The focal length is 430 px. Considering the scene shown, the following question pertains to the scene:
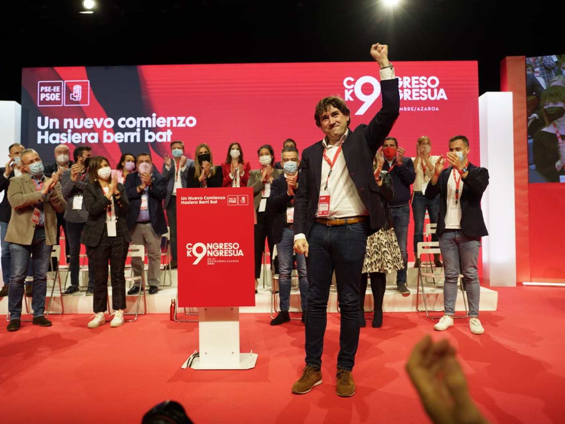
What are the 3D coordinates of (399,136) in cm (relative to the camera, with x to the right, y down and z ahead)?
(186, -120, 683)

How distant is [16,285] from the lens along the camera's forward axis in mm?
4163

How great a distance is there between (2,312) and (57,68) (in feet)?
12.9

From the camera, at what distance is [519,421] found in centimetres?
212

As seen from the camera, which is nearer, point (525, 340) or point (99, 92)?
point (525, 340)

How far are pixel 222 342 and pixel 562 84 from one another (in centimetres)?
651

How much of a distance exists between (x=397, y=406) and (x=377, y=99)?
5.43 m

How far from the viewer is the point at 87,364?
10.2 feet

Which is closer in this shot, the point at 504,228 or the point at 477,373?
the point at 477,373

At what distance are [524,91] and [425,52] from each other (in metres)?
1.66

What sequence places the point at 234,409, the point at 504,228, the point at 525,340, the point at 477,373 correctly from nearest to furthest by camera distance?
the point at 234,409, the point at 477,373, the point at 525,340, the point at 504,228

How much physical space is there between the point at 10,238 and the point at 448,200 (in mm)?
4179

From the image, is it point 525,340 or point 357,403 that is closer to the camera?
point 357,403

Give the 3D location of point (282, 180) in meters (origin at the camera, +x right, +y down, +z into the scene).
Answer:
(0.00, -0.30, 4.09)

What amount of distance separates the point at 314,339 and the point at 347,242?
640mm

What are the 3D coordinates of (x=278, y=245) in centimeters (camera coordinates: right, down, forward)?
(-4, 33, 423)

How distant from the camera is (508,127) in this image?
21.4 ft

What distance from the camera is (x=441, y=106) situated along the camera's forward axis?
6805 millimetres

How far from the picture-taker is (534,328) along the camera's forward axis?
401 centimetres

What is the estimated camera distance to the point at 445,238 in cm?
408

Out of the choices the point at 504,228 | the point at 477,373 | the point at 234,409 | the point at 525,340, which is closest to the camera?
the point at 234,409

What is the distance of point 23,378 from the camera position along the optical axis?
111 inches

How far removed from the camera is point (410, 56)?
7179mm
